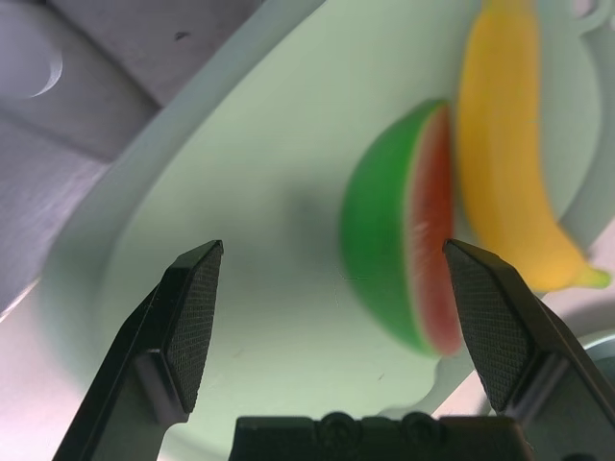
> Is the watermelon wedge at (396, 226)'s width bigger than 2.6 cm? True or false?
true
> From the image, estimate how long the watermelon wedge at (396, 226) really is. Answer in a sentence.
I make the watermelon wedge at (396, 226) about 11.8 cm.
> If I drew a straight line from the banana at (506, 206) to the watermelon wedge at (396, 226), how long would it be? Tell me briefly.
Roughly 5.2 cm.
> How far does the camera sit from the watermelon wedge at (396, 226)? Tell me briefly.
Estimated at 19.2 cm.
